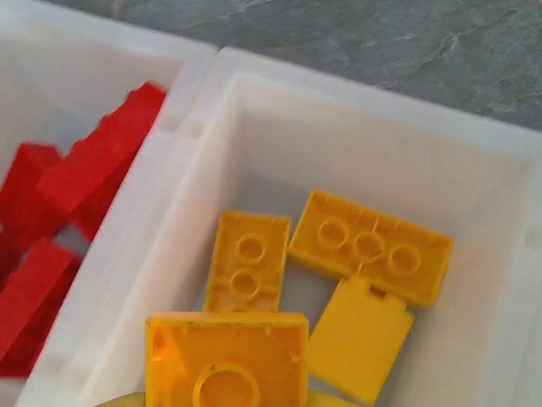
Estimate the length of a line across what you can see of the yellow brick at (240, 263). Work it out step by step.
Actual size ≈ 3.1 cm
Edge pixels: (212, 259), (283, 269)
Apparent size = √((283 - 212)² + (269 - 259)²) = 72 px
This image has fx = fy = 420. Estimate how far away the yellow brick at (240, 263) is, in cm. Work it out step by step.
Distance from the camera = focal length × actual size / apparent size = 420 × 3.1 / 72 = 18.1 cm
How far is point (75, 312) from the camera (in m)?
0.132
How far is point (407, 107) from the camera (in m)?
0.138
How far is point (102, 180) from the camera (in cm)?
15.7
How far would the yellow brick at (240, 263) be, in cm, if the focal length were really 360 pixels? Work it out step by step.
Distance from the camera = focal length × actual size / apparent size = 360 × 3.1 / 72 = 15.5 cm
